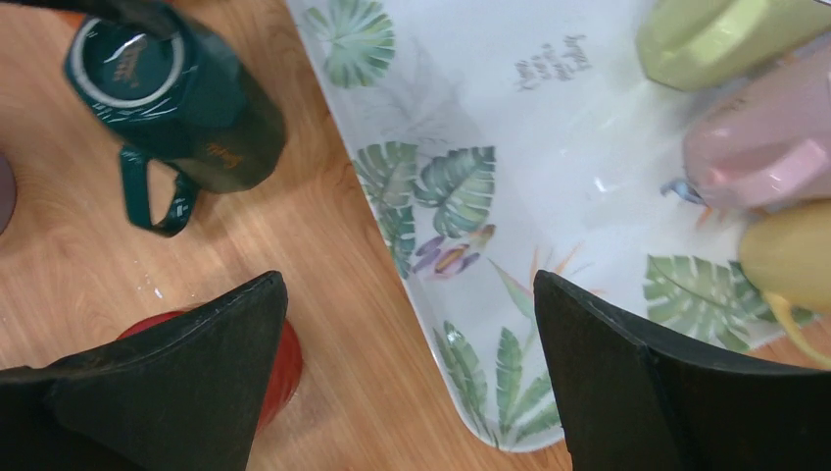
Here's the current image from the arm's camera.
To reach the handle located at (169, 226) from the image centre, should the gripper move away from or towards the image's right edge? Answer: away from
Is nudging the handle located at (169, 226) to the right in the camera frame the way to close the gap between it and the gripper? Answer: yes
